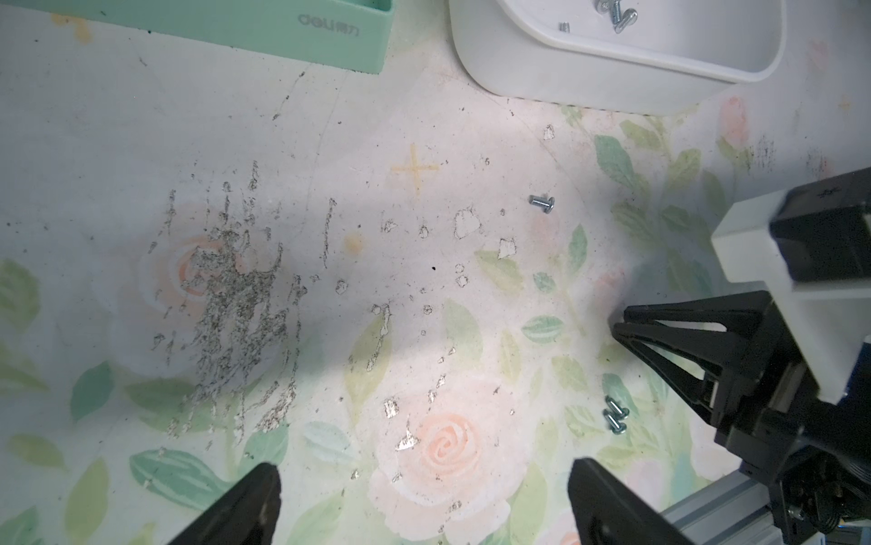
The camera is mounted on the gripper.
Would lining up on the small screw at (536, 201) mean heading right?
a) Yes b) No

a) Yes

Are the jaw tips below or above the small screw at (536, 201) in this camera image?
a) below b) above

a) below

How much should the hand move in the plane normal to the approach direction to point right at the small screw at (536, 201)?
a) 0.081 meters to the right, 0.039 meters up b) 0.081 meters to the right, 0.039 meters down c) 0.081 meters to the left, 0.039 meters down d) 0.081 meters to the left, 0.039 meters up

a) 0.081 meters to the right, 0.039 meters up

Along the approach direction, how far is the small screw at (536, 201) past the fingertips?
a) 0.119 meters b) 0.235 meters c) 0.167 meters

c) 0.167 meters

